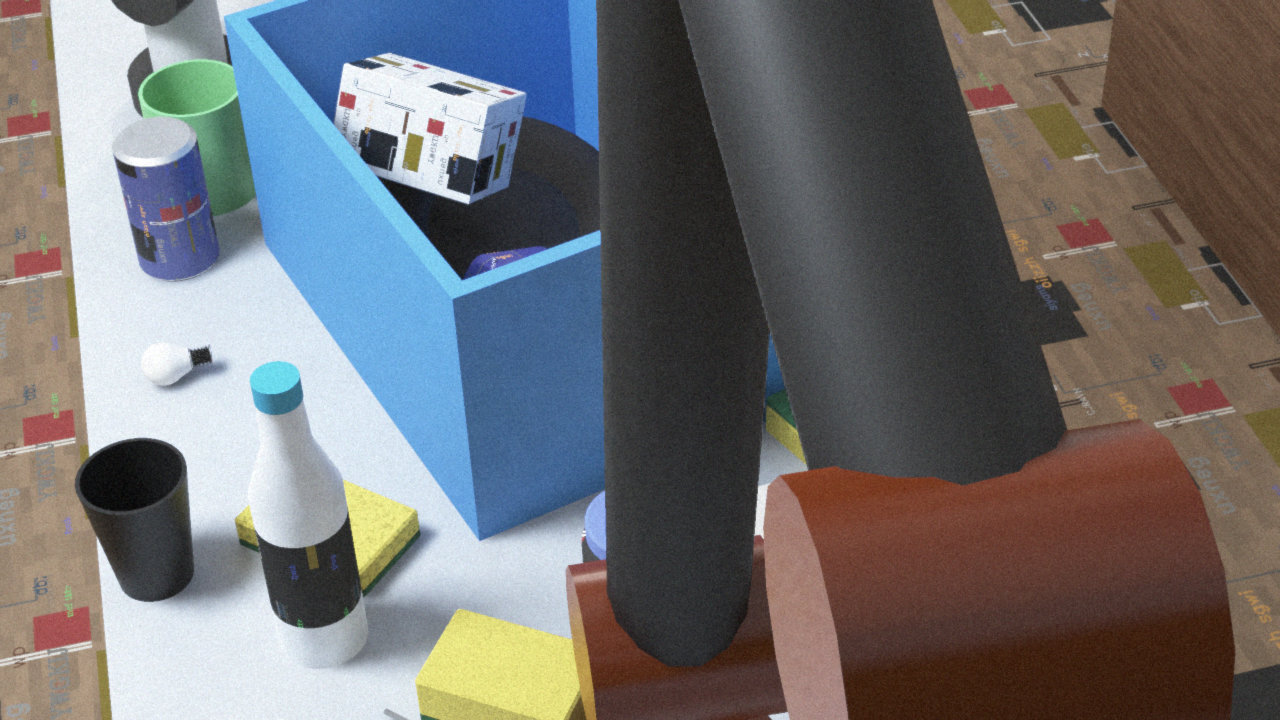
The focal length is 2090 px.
Measured from the camera, the box at 430,126 is 1.56 m away.
In this photo, of the cup at 146,534 and the spot at pixel 930,246, the more distant one is the cup at 146,534.
The bottle at 303,529 sits 1.30 m from the camera.
As far as I can tell, the spot at pixel 663,549 is 1.06 m from the camera.
The camera depth at the can at 166,198 is 1.64 m.
The spot at pixel 492,218 sits 1.65 m from the camera.
The real-world distance between the spot at pixel 930,246 and the box at 430,126 is approximately 0.97 m.
